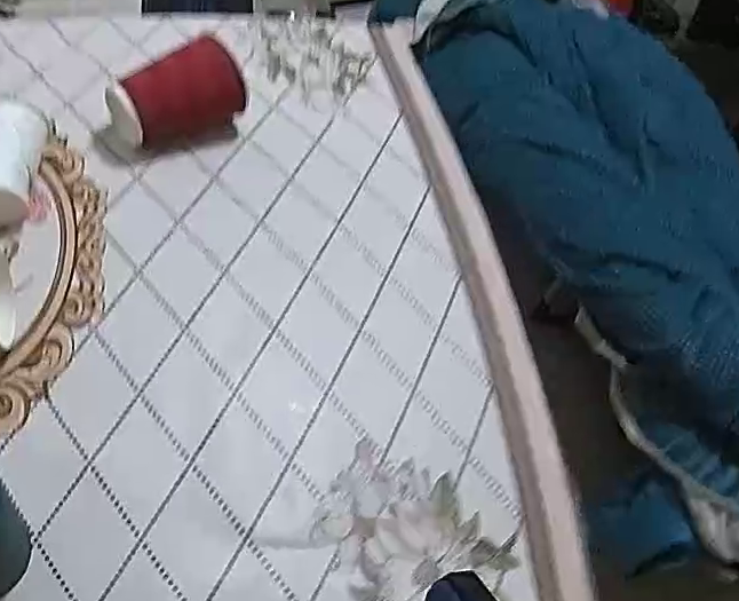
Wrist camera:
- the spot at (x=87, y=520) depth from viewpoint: 40.8 cm.
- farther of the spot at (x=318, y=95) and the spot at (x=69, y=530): The spot at (x=318, y=95).
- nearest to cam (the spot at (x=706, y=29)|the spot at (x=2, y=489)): The spot at (x=2, y=489).
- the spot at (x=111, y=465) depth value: 43.4 cm.
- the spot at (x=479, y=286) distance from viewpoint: 61.9 cm.
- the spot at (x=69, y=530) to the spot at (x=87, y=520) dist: 1.4 cm.
